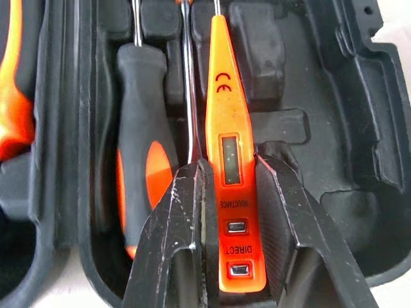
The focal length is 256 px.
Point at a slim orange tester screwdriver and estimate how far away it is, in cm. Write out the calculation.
Position in the image: (230, 154)
Endpoints: (207, 148), (252, 144)
Size in the image = √((252 - 207)² + (148 - 144)²) = 45 px
Real size ≈ 1.7 cm
Distance from the camera = focal length × real size / size in the image = 256 × 1.7 / 45 = 9.7 cm
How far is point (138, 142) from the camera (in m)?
0.10
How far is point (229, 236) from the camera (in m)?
0.09
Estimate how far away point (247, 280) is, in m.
0.09
